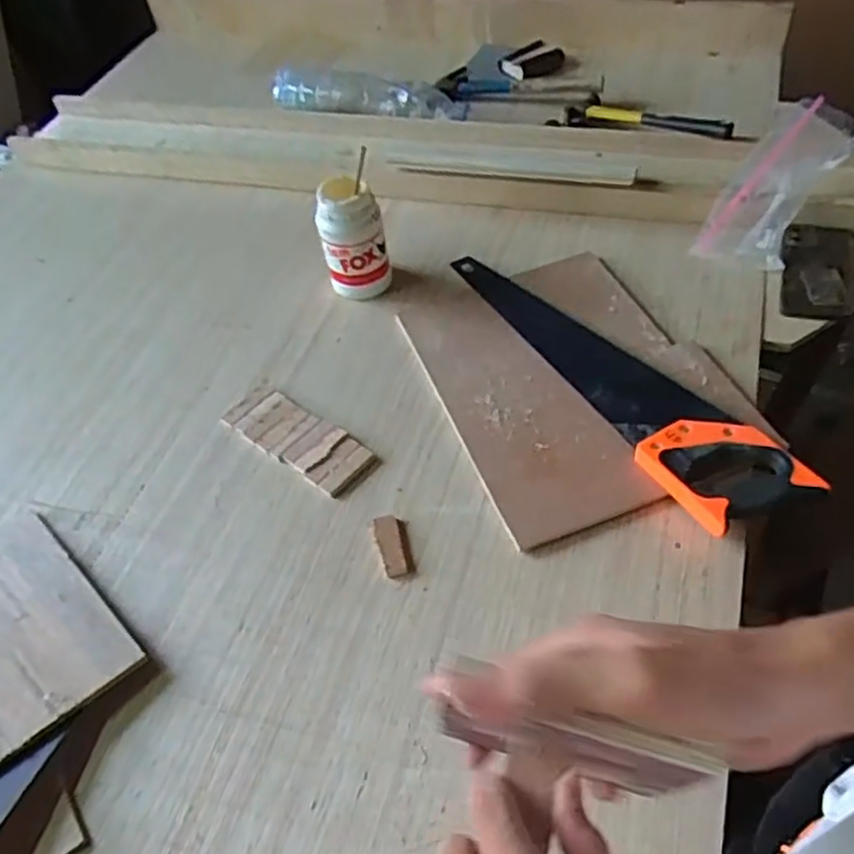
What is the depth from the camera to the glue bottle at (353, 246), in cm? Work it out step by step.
Edges: (338, 176), (364, 300)
Actual size across the view: about 15.8 cm
Apparent size = sqrt((364 - 338)^2 + (300 - 176)^2) = 127 px
Focal length: about 700 px
Depth = focal length * actual size / apparent size = 700 * 15.8 / 127 = 87.1 cm
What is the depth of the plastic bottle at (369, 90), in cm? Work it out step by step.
Edges: (270, 89), (467, 103)
Actual size across the view: about 31.6 cm
Apparent size = sqrt((467 - 270)^2 + (103 - 89)^2) = 197 px
Depth = focal length * actual size / apparent size = 700 * 31.6 / 197 = 112.3 cm
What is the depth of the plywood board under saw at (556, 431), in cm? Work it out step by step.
Edges: (404, 272), (547, 546)
Actual size across the view: about 34.7 cm
Apparent size = sqrt((547 - 404)^2 + (546 - 272)^2) = 309 px
Depth = focal length * actual size / apparent size = 700 * 34.7 / 309 = 78.6 cm
